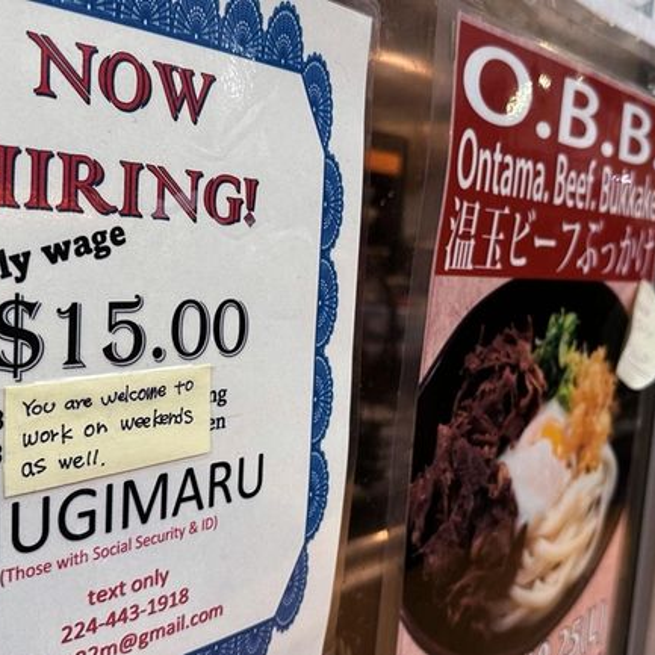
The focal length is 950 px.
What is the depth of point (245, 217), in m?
0.352
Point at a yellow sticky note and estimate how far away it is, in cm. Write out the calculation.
Position in the image: (103, 425)
Endpoints: (3, 448), (209, 403)
Size in the image = sqrt((209 - 3)^2 + (448 - 403)^2) = 211 px
Real size ≈ 7.2 cm
Distance from the camera = focal length * real size / size in the image = 950 * 7.2 / 211 = 32.4 cm
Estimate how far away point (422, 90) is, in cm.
41.5
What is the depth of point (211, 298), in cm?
34.7
